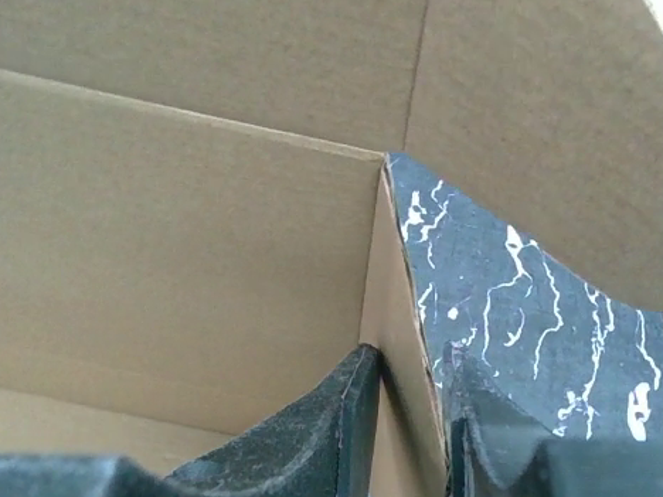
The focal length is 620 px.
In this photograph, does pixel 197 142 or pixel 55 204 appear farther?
pixel 55 204

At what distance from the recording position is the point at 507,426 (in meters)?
0.09

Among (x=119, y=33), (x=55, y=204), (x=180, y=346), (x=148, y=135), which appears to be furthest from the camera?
(x=180, y=346)

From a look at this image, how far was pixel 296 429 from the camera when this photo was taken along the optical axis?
0.09 metres

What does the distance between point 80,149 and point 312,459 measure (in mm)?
108

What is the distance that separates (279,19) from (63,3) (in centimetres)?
4.2

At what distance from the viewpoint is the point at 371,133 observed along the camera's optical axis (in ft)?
0.42

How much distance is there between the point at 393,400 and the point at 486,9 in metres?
0.09

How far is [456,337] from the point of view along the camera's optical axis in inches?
13.92

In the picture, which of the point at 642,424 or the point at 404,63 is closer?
the point at 404,63

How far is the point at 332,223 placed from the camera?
15.4 cm

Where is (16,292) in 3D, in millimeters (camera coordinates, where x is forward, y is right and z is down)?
(231, -107, 16)

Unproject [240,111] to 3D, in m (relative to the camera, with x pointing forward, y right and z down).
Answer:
(0.135, -0.018, -0.028)

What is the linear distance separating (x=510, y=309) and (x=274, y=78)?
27.5 cm

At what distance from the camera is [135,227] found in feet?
0.59

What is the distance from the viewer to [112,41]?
0.427ft

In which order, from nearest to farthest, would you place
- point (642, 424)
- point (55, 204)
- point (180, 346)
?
point (55, 204) < point (180, 346) < point (642, 424)

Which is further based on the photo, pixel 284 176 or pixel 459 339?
pixel 459 339

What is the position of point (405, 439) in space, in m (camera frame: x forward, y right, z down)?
(0.135, 0.017, 0.043)

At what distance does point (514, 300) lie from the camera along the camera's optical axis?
0.37m

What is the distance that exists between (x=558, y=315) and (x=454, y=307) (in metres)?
0.07

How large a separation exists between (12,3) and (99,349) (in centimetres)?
16.0

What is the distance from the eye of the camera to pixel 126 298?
0.709 ft
